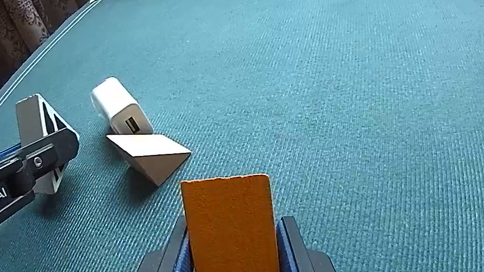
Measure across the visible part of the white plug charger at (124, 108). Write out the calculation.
True size ~ 2.0 cm
Opposite edges: (107, 121), (136, 100)
Size in pixels = sqrt((136 - 107)**2 + (121 - 100)**2) = 36 px
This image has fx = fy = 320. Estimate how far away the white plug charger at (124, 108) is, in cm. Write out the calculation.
Distance from the camera = focal length * true size / size in pixels = 320 * 2.0 / 36 = 17.8 cm
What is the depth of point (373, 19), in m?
0.22
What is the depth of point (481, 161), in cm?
12.2
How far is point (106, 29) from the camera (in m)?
0.36
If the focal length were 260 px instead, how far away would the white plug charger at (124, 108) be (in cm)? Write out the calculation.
Distance from the camera = focal length * true size / size in pixels = 260 * 2.0 / 36 = 14.4 cm
